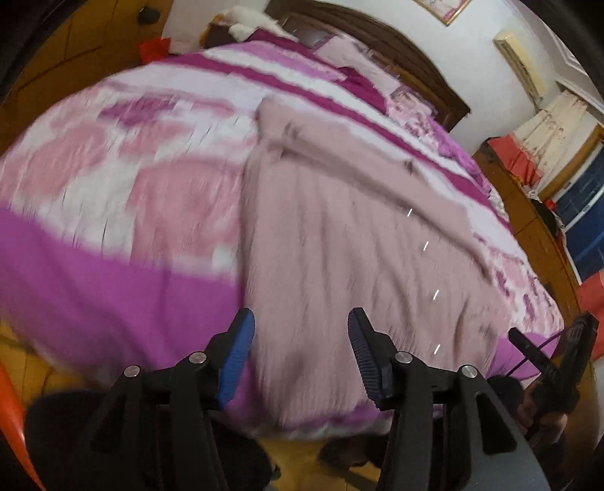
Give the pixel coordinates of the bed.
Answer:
[94, 295]

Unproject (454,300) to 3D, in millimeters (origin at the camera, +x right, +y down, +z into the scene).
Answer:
(204, 63, 257)

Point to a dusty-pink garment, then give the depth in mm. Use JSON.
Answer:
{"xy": [339, 246], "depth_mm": 206}

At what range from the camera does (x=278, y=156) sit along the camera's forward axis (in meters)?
0.245

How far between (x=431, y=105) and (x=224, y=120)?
2108 mm

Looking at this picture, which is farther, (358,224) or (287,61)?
(287,61)

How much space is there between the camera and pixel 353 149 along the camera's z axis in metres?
0.350

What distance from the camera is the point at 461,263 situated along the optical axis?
0.328m

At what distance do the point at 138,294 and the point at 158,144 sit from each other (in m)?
0.150

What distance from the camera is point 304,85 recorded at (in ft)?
1.936

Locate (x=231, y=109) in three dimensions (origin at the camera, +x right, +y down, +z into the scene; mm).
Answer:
(-103, -211, 283)

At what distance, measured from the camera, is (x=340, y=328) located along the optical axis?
0.164 metres

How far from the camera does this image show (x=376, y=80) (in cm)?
131.9

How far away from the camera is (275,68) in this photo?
613 mm

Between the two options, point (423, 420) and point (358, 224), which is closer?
point (423, 420)

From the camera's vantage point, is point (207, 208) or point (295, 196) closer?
point (207, 208)

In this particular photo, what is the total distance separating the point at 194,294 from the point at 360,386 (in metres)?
0.135

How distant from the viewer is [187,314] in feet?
0.433

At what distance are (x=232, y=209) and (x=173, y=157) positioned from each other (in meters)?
0.081
